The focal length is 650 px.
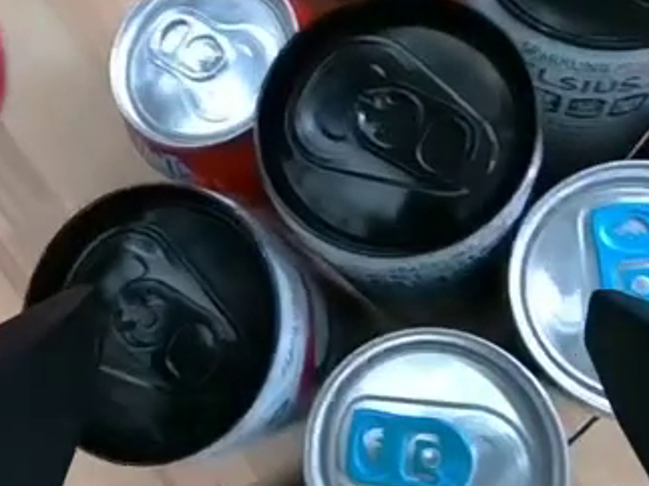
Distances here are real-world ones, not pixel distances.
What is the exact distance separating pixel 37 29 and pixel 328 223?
11.11 inches

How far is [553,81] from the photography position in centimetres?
13.5

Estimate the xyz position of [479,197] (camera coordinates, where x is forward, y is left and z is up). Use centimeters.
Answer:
(12.2, -2.9, 0.9)

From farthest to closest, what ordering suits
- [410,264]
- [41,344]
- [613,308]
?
1. [410,264]
2. [613,308]
3. [41,344]

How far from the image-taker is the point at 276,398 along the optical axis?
0.132m

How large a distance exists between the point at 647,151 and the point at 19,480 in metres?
0.156

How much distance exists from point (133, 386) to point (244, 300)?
27 millimetres

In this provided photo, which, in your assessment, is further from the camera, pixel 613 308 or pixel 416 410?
pixel 416 410

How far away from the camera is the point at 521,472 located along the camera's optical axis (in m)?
0.133

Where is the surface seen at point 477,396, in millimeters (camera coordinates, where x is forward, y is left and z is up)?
(137, -31, -31)

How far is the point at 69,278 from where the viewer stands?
132 millimetres

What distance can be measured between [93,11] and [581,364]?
30.1 cm

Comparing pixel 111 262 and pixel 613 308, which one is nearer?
pixel 613 308

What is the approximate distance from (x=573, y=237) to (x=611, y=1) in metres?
0.048

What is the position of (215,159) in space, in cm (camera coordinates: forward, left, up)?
(17.2, 2.9, 2.2)

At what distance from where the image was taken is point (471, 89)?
0.125 metres

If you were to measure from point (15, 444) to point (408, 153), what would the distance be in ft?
0.268

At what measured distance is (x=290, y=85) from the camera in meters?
0.133

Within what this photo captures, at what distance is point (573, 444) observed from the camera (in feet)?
0.959

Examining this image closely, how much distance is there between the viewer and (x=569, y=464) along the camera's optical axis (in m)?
0.132

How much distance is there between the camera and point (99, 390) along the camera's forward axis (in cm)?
12.7

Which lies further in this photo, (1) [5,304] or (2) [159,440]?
(1) [5,304]

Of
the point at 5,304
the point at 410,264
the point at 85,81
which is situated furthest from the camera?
the point at 5,304
